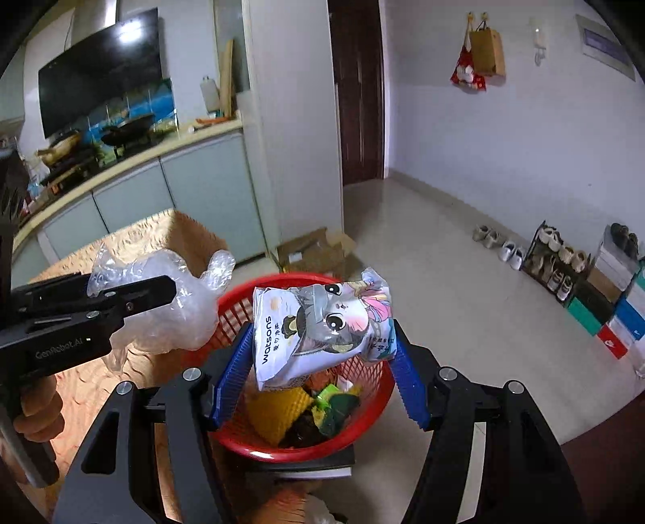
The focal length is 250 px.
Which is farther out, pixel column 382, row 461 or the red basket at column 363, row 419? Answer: Pixel column 382, row 461.
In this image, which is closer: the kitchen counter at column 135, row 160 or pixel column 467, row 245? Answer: The kitchen counter at column 135, row 160.
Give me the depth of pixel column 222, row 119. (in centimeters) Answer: 91 centimeters.
